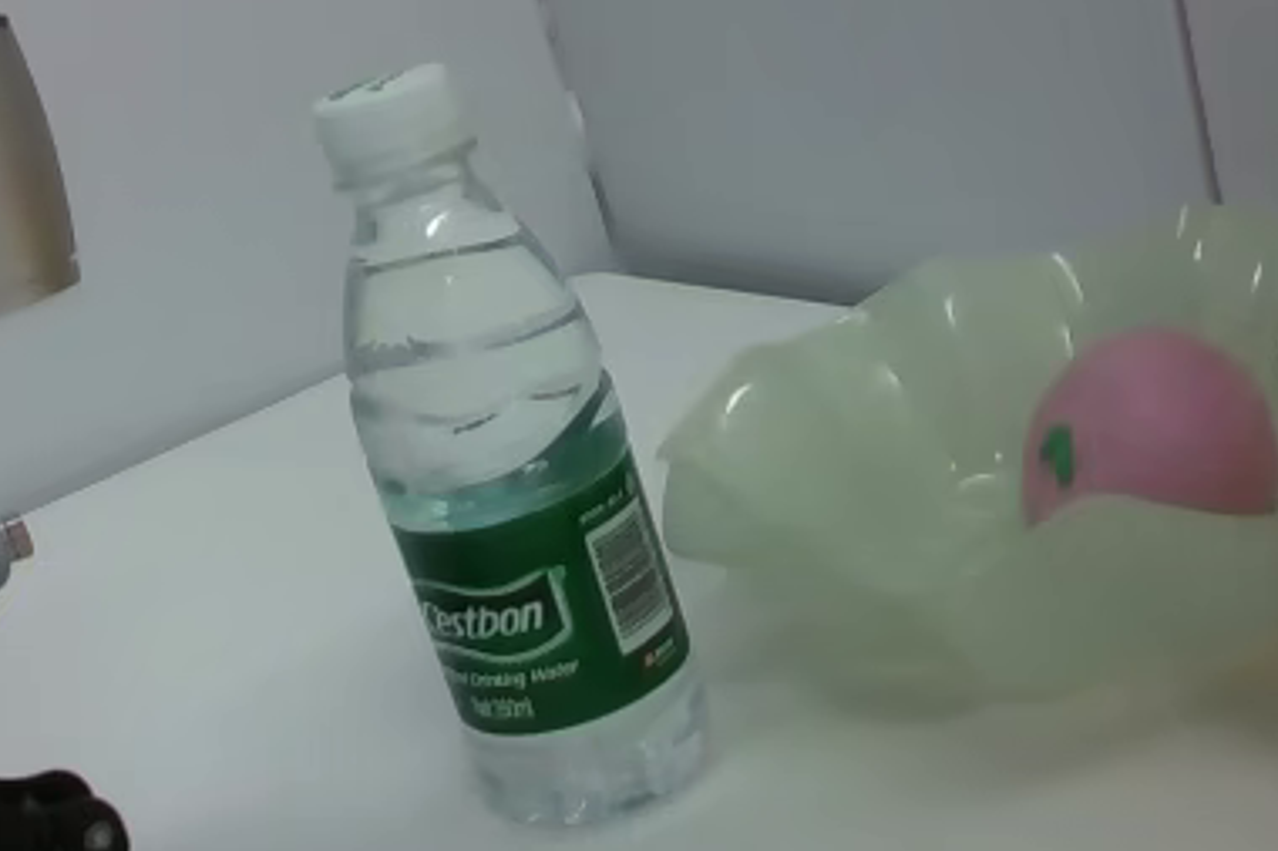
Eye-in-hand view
the bottle located at (x=485, y=398) width across	5.7 cm
closer to camera (the fruit plate located at (x=842, y=469) vs the bottle located at (x=485, y=398))	the bottle
approx. length of the bottle located at (x=485, y=398)	17.8 cm
the bottle located at (x=485, y=398)–the fruit plate located at (x=842, y=469) distance	16.6 cm
